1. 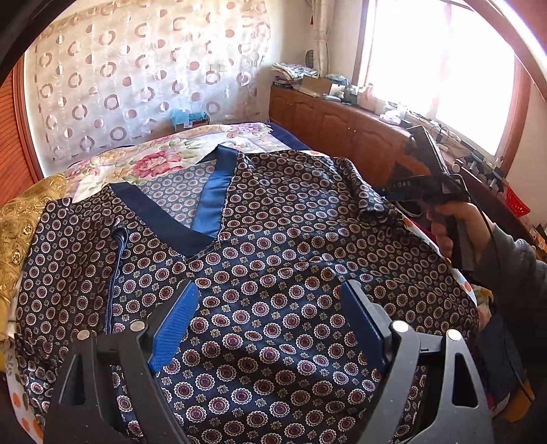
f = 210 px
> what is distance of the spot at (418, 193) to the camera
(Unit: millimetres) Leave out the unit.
247
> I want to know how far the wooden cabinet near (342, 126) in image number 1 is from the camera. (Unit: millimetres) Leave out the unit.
1366
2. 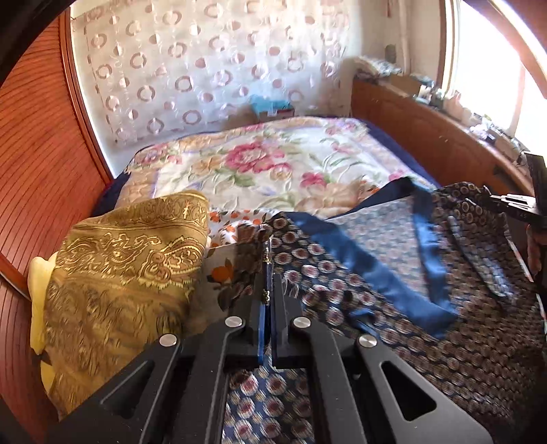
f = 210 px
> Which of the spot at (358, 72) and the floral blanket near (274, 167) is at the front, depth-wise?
floral blanket near (274, 167)
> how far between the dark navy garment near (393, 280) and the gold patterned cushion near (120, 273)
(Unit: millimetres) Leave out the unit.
266
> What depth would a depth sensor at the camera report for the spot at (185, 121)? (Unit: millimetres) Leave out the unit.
1530
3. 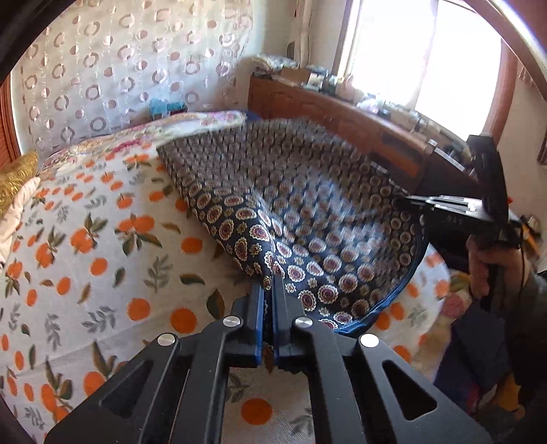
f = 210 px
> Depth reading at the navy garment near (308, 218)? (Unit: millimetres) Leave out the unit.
219
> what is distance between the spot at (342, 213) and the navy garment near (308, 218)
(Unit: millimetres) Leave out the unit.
46
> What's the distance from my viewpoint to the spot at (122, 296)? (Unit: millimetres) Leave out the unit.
134
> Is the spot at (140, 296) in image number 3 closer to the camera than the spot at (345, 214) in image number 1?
Yes.
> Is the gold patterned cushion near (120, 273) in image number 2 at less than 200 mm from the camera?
Yes.
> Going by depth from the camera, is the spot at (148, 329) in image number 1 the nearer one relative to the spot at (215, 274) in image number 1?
Yes.
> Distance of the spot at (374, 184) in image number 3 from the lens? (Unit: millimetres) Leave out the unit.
266
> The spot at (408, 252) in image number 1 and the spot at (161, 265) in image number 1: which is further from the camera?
spot at (408, 252) in image number 1
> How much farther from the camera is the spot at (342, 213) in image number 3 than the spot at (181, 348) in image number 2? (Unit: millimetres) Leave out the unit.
168
